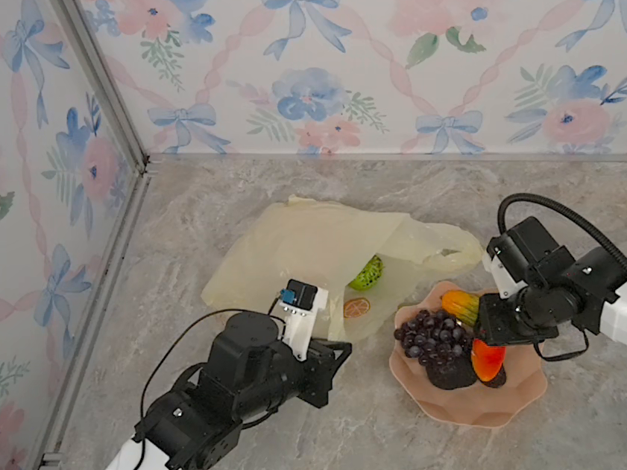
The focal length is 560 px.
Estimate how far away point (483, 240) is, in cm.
111.1
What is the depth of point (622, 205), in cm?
117.2
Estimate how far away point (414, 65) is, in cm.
110.9
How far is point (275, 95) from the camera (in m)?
1.16
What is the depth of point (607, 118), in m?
1.22
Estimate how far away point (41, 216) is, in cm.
91.2
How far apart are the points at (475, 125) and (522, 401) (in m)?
0.61
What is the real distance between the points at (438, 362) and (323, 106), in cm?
59.8
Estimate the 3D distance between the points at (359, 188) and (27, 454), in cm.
75.0
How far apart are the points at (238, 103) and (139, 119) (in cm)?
22.4
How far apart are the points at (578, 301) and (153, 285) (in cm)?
77.2
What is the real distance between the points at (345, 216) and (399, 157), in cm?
41.0
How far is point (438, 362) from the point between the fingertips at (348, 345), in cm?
17.5
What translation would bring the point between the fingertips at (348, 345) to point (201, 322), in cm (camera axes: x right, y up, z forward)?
-16.4, 5.6, -12.5
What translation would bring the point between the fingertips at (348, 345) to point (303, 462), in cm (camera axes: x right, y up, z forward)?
-7.0, -19.3, 7.0
